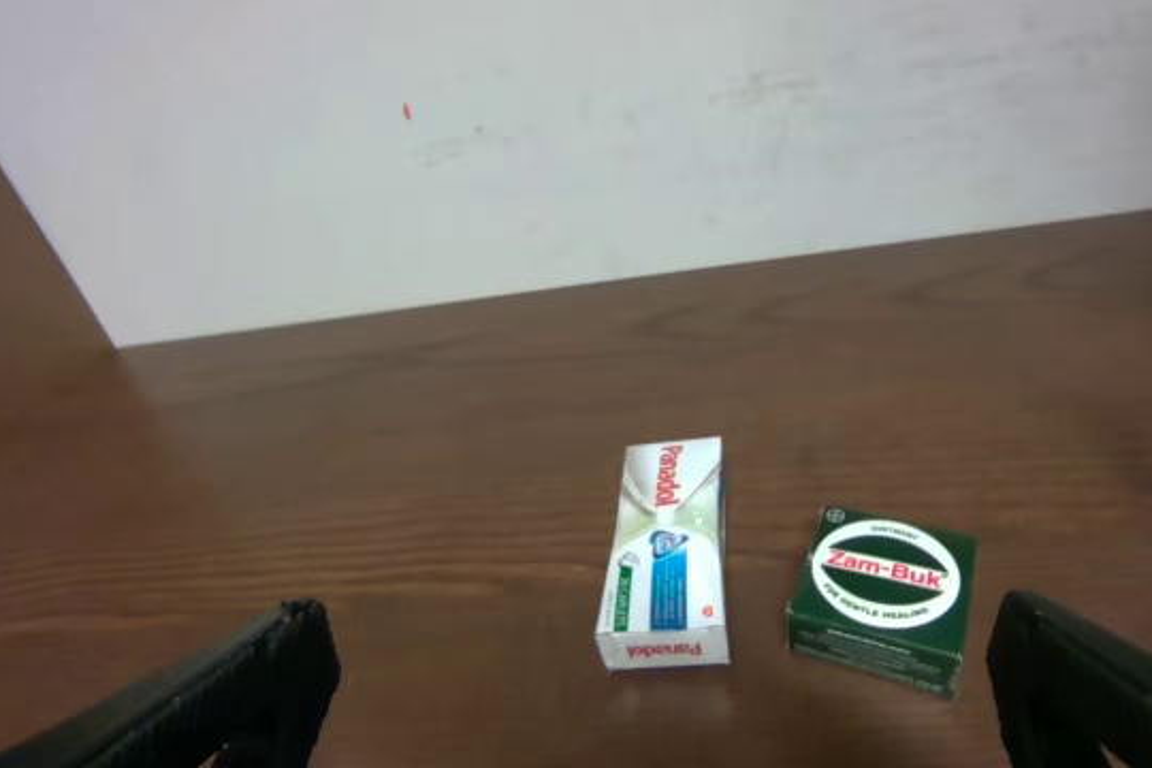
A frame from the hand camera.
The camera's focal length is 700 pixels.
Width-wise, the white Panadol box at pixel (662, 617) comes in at 5 cm.
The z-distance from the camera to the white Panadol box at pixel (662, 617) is 27 cm.
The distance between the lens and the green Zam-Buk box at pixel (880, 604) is 26 cm.
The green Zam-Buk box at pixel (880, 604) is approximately 6 cm in width.
